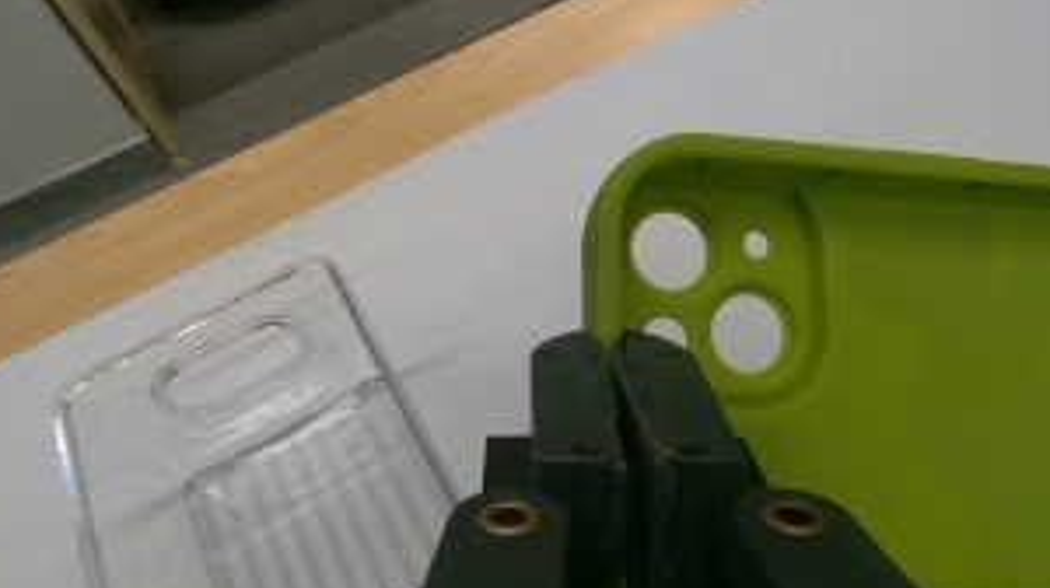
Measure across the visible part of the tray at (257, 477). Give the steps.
True span ≈ 13.6 cm
Edges: (88, 566), (407, 406)
Apparent span = √((407 - 88)² + (566 - 406)²) = 357 px
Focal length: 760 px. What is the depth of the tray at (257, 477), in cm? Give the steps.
Distance = focal length · true span / apparent span = 760 · 13.6 / 357 = 29.0 cm
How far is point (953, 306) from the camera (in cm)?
10.6
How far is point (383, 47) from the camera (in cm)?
154.5
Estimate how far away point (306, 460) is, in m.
0.299
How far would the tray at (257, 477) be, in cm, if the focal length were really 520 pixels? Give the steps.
Distance = focal length · true span / apparent span = 520 · 13.6 / 357 = 19.8 cm
